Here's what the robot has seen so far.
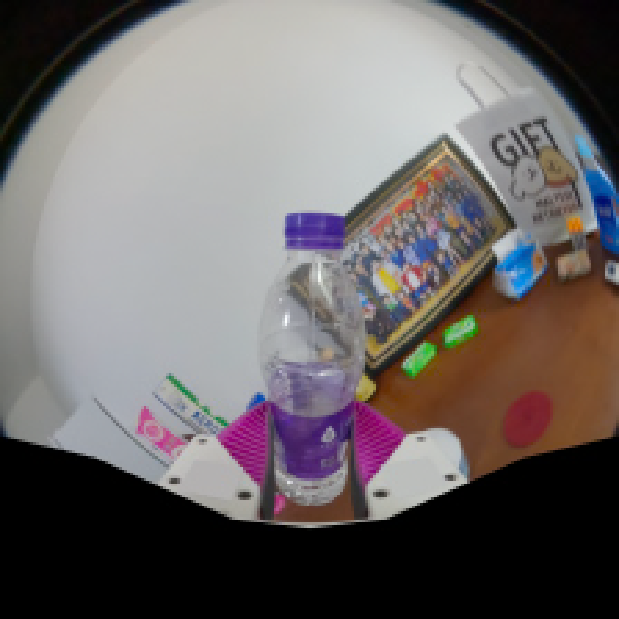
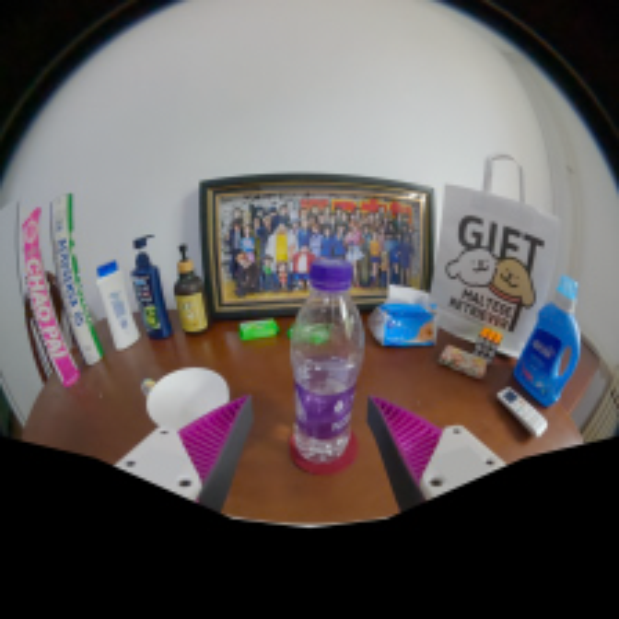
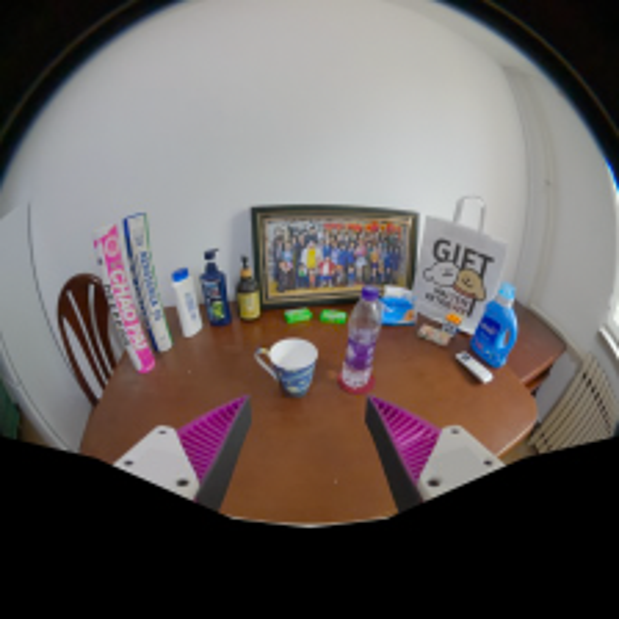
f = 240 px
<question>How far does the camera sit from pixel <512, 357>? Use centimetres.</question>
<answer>59.7</answer>
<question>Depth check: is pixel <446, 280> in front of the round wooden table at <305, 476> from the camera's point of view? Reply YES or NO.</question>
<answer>NO</answer>
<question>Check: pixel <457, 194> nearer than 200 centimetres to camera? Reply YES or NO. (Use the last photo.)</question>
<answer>YES</answer>
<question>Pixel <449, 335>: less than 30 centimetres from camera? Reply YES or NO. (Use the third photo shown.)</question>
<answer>NO</answer>
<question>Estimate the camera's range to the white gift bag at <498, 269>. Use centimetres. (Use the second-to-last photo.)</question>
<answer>39.4</answer>
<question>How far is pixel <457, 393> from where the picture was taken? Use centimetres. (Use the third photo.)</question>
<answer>48.7</answer>
